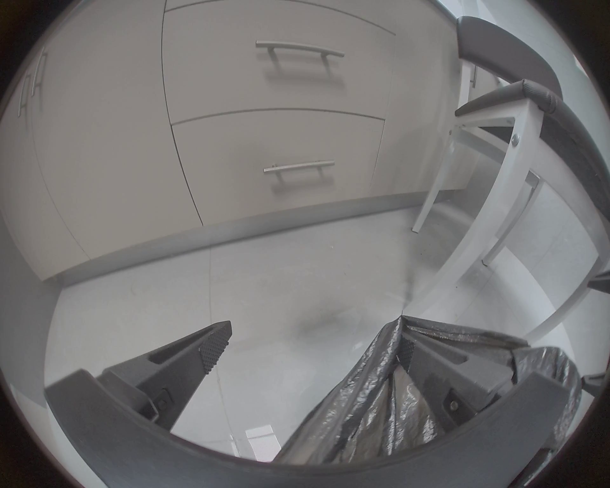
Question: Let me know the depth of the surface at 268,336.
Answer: That's 28.4 cm.

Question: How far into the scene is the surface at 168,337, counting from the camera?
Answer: Somewhere near 25.2 cm.

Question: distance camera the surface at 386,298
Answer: Roughly 35.1 cm from the viewpoint.

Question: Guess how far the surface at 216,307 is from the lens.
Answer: 31.9 cm or so.

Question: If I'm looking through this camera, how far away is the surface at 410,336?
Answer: Estimated at 6.5 cm.

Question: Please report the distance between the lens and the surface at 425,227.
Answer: Its depth is about 57.3 cm.

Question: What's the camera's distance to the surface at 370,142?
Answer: It's about 35.1 cm away.

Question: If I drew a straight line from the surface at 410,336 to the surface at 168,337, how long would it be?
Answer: That's roughly 41.3 cm.

